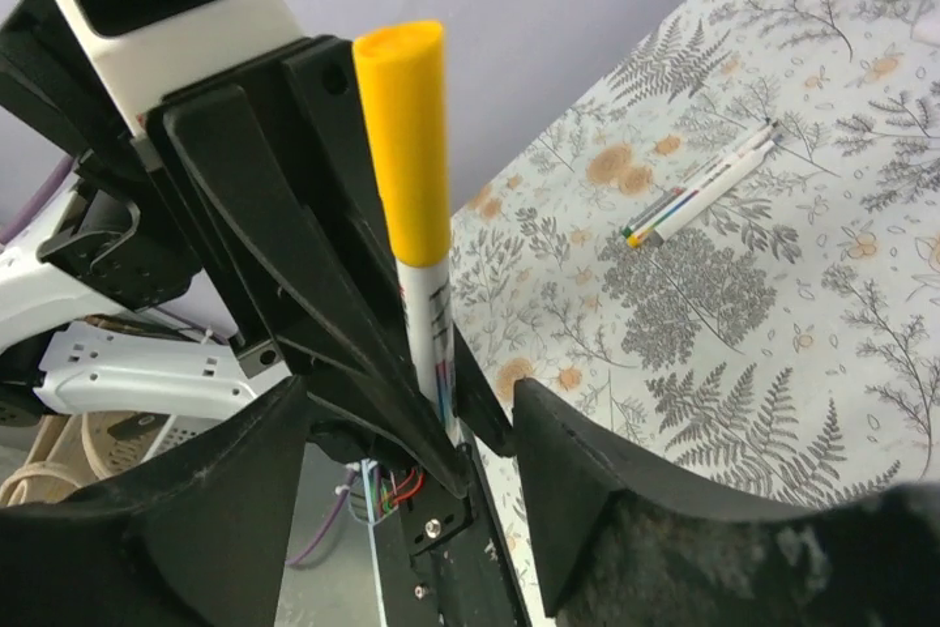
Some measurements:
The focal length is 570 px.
Is the white pen near 674,222 further left than the gripper is? No
depth from camera for the yellow cap near 397,52 6.7 centimetres
Please estimate how far the white pen near 674,222 lies ahead of the gripper tips along its pointing axis. 25.4 centimetres
